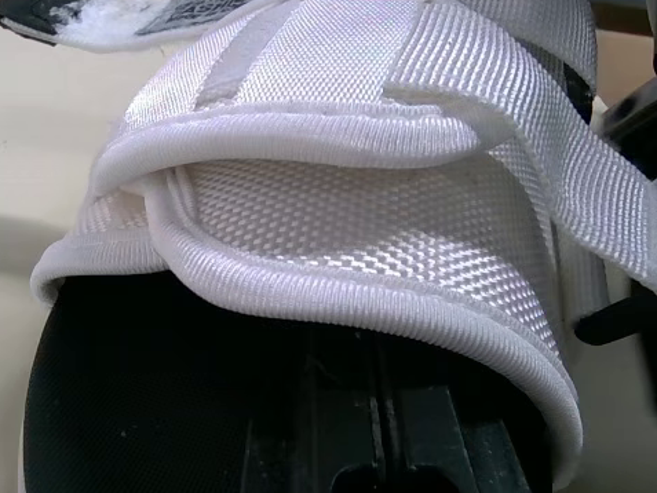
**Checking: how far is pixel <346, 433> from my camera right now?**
5.8 centimeters

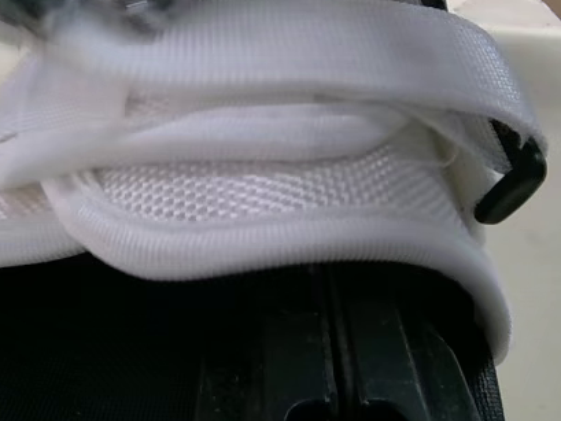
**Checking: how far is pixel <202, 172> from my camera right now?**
6.7 centimeters

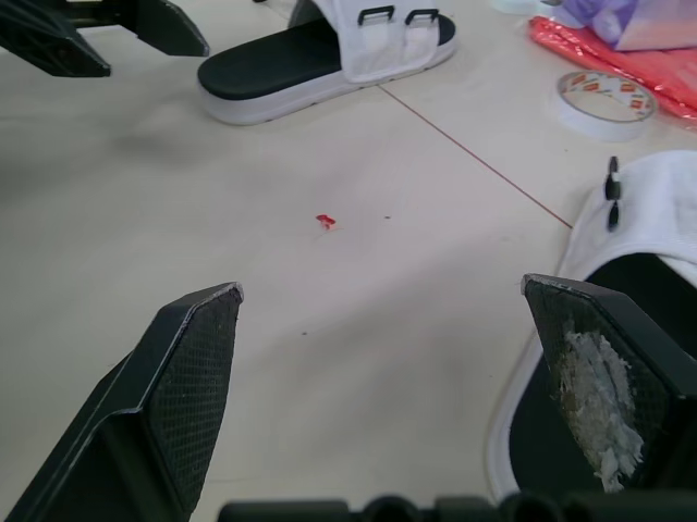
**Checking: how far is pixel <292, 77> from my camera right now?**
33.2 centimeters

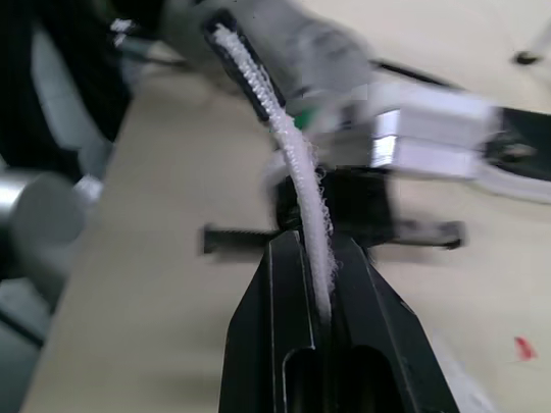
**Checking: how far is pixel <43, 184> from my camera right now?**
32.1 centimeters

